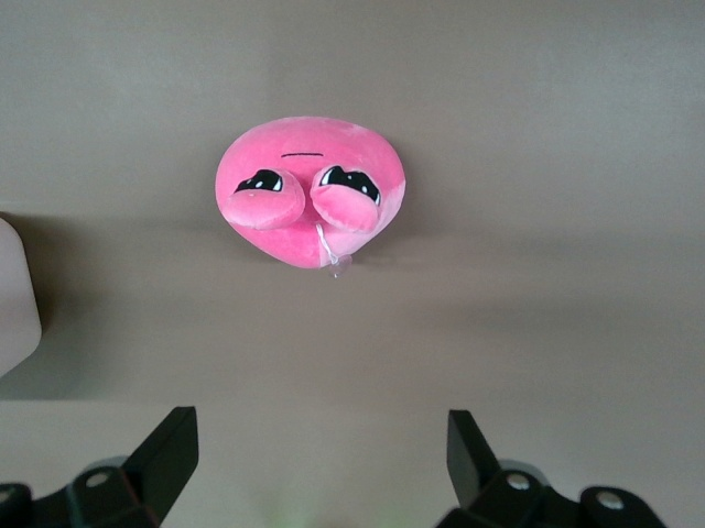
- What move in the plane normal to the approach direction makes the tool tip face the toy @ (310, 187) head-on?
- Left by 2.4 centimeters, up by 10.1 centimeters
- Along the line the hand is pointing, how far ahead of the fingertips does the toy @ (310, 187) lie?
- 19.5 centimeters
